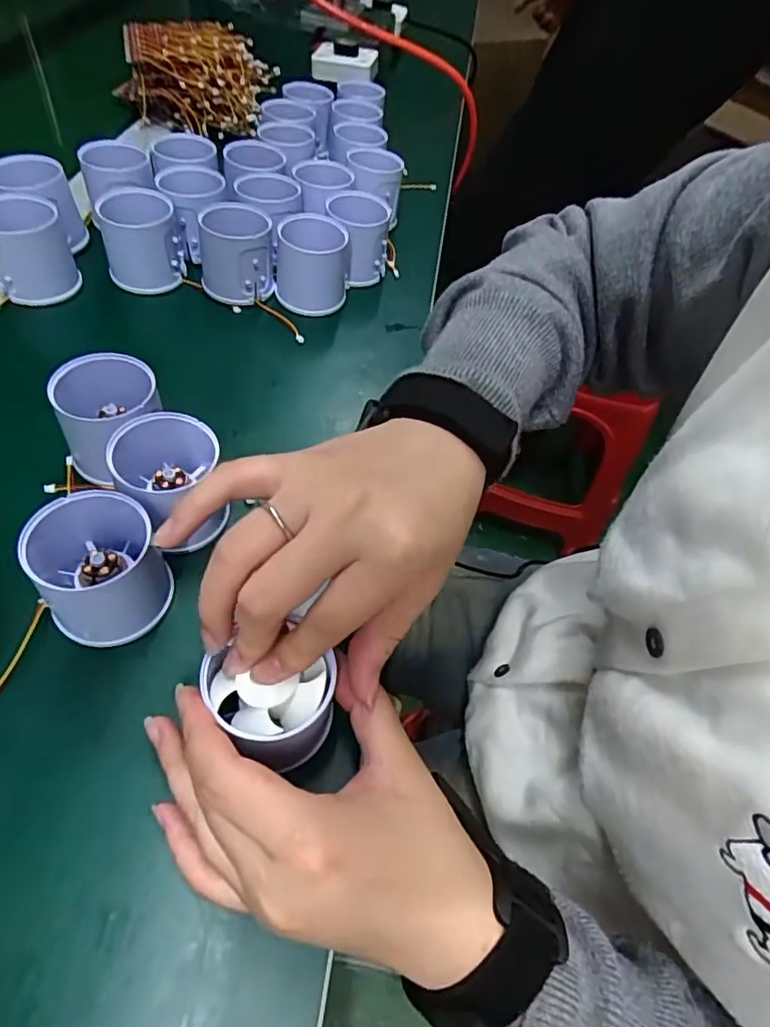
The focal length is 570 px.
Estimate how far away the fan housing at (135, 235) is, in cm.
42.5
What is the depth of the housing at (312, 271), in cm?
43.9
